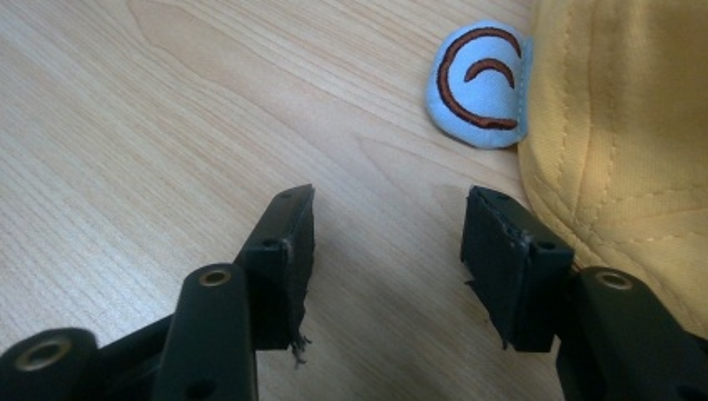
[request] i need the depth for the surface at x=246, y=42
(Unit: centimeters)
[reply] 15.0
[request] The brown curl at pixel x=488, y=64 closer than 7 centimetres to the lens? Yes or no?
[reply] no
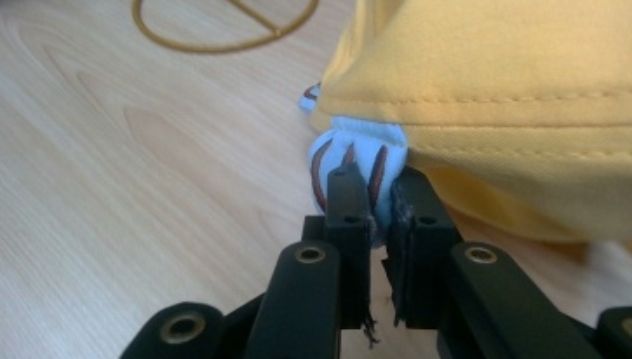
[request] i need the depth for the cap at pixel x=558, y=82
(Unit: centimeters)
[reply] 7.8
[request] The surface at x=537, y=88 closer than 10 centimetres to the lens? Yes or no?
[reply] yes
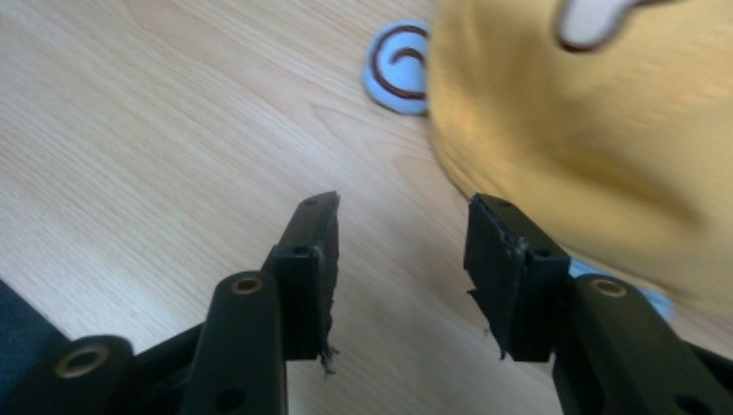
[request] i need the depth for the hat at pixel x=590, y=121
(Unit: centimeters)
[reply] 10.6
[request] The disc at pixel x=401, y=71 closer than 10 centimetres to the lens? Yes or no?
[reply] no
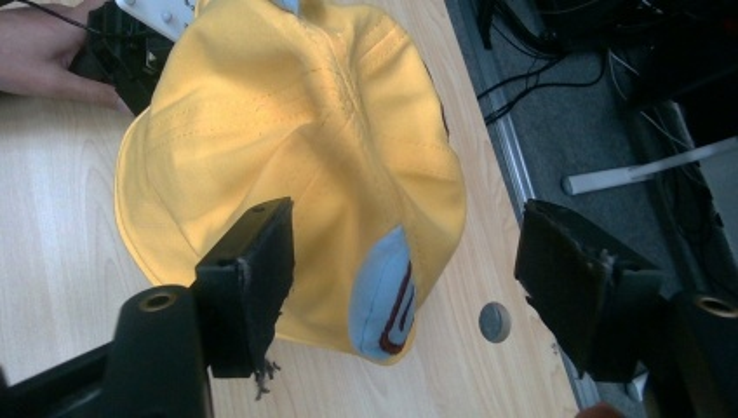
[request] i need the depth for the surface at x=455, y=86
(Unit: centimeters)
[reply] 53.6
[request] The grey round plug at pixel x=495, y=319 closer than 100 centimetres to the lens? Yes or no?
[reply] yes
